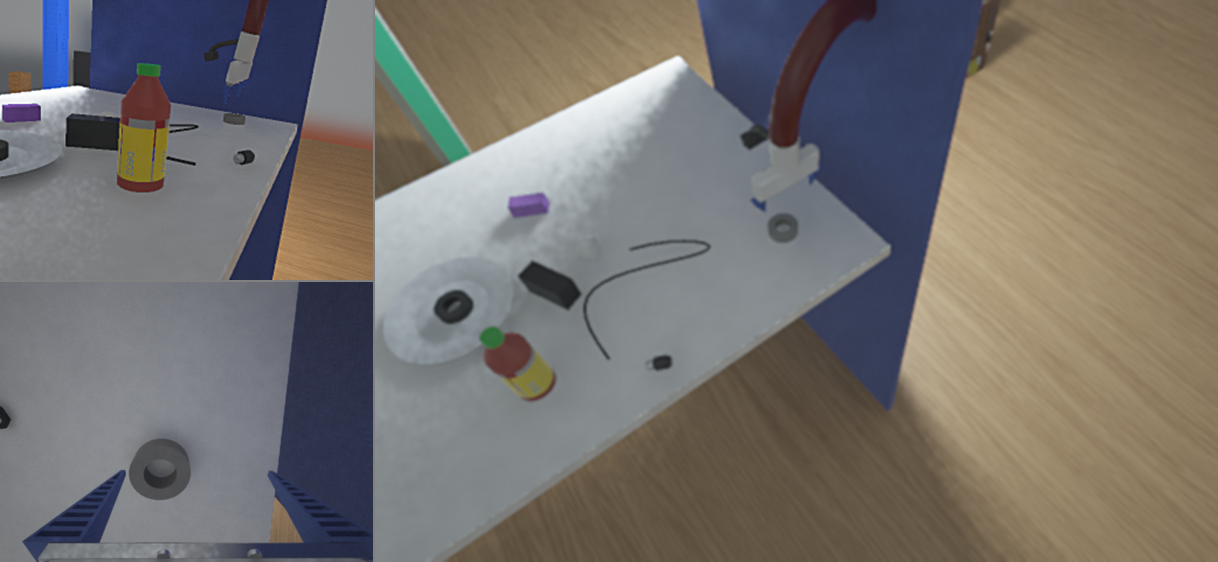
Depth to pixel 5,532, please. In cm, please. Roughly is fine.

17

Straight-line distance, pixel 102,392 to pixel 271,322? In cm, please. Roughly is fine.

17

Judge whether pixel 172,397 lies more than 9 cm away from the camera.

yep

Please identify which of pixel 271,322 and pixel 223,495 is nearest the camera.

pixel 271,322

Which is farther away in this picture, pixel 293,345 or pixel 102,392?

pixel 293,345

How far off is pixel 178,373 from whoever took this picture? In cm, please. Roughly is fine.

15

Now find how far pixel 223,495 is from pixel 5,532. In cm, please. Roughly is fine.

25

For the log: distance between pixel 178,373 and pixel 172,397? In cm, please. Roughly is fine.

2

